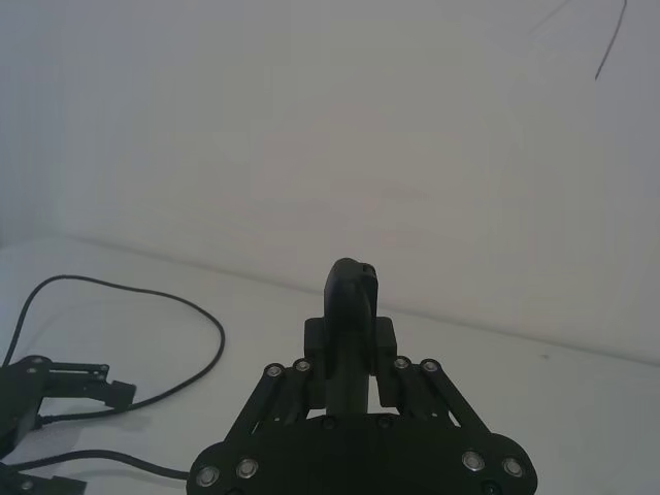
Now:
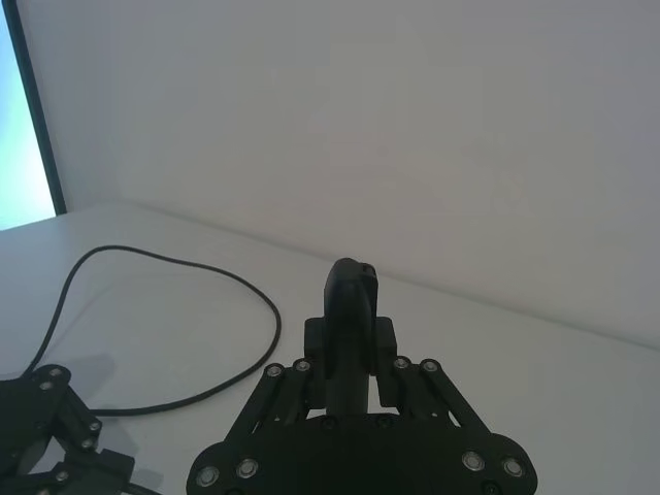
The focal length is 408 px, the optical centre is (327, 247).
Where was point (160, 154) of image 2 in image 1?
[111, 187]
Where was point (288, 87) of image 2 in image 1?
[235, 134]
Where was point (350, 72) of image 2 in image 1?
[289, 126]
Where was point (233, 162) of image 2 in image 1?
[184, 197]
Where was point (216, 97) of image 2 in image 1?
[169, 139]
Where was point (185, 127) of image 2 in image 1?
[138, 164]
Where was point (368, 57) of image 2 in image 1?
[304, 114]
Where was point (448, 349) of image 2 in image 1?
hidden
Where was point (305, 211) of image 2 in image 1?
[250, 242]
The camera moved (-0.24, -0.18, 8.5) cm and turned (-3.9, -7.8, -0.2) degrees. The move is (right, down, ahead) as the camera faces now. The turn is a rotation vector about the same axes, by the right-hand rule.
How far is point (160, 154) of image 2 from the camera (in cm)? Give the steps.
Same point in image 1: (111, 187)
Lens distortion: small
Corrected for the turn = (111, 187) rotated by (3.9, 7.8, 0.2) degrees = (176, 162)
Disparity in x = 176 − 160 = 16 px
Pixels from centre = 176 − 327 = -151 px
Depth = (focal length × move right − pixels from centre × move ahead) ÷ disparity = (408 × (-0.24) − (-151) × 8.5) ÷ 16 = (-97.92 − (-1283.5)) ÷ 16 = 1185.58 ÷ 16 = 74.1 cm
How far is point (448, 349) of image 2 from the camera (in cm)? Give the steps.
Same point in image 1: hidden, so can't triangulate
Depth ≈ 45.8 cm
